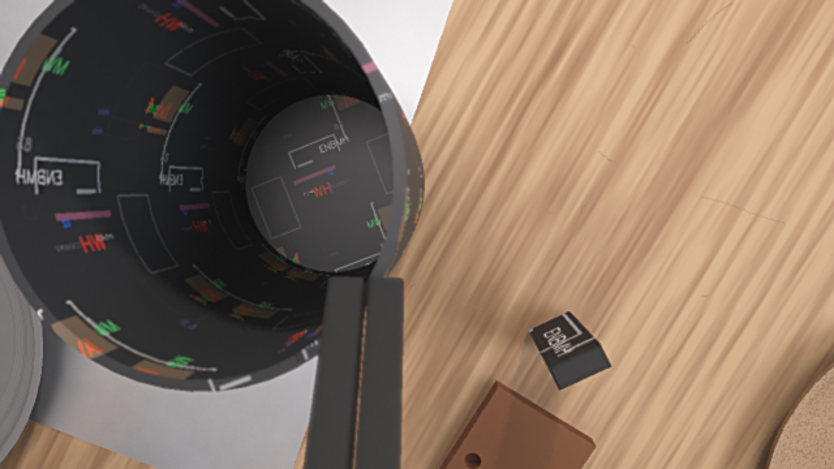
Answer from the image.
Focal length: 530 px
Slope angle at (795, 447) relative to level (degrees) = 17°
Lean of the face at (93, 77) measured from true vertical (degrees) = 1°
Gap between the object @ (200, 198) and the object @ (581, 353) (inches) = 2.9in
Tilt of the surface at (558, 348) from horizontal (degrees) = 90°
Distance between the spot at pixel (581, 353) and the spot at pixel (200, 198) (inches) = 6.6in
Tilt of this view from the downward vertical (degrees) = 6°
